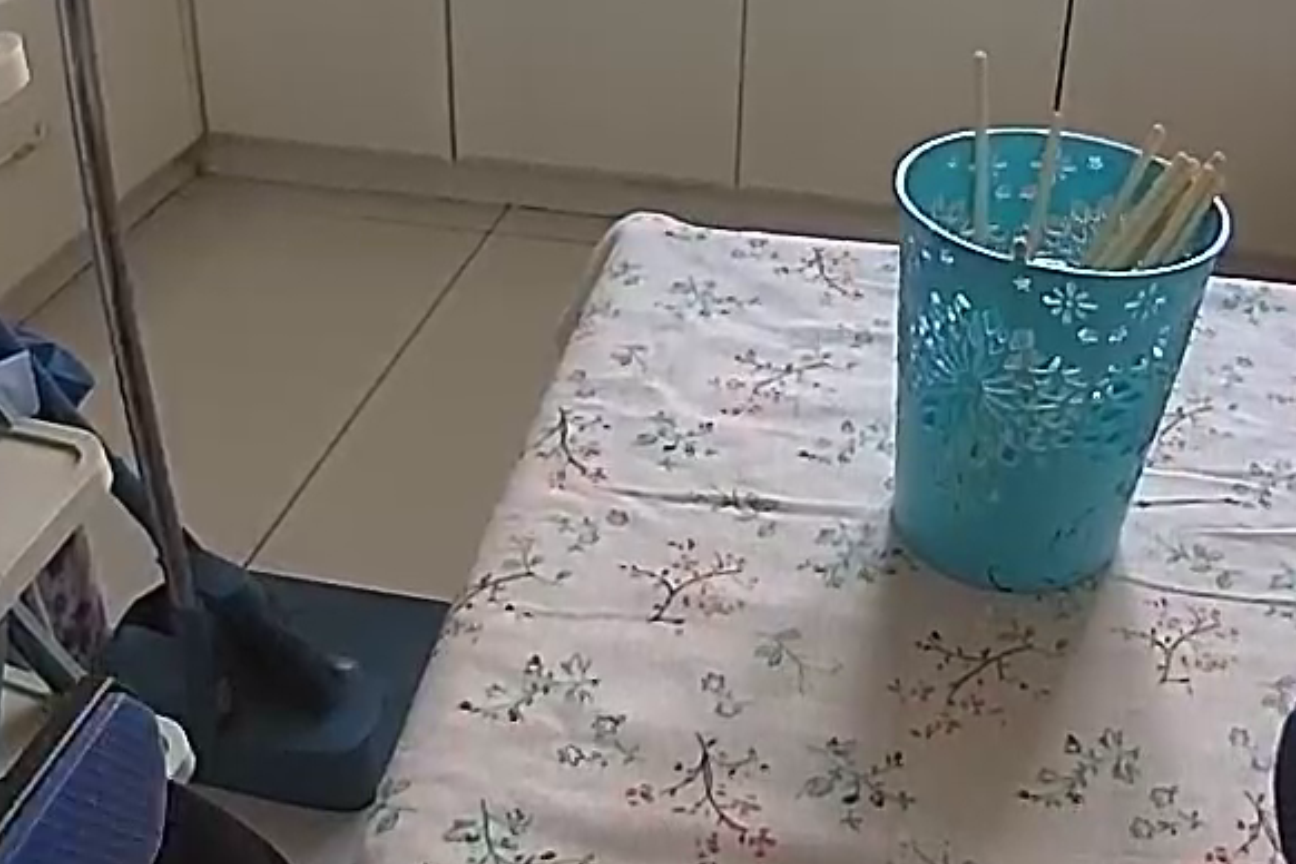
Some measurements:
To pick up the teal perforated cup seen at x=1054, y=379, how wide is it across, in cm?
11 cm
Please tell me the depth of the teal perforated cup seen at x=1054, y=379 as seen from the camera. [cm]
49 cm
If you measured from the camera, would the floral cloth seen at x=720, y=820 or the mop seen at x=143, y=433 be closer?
the floral cloth
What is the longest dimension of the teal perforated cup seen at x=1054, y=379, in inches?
8 in
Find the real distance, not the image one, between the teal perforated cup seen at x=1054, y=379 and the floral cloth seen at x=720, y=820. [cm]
20 cm
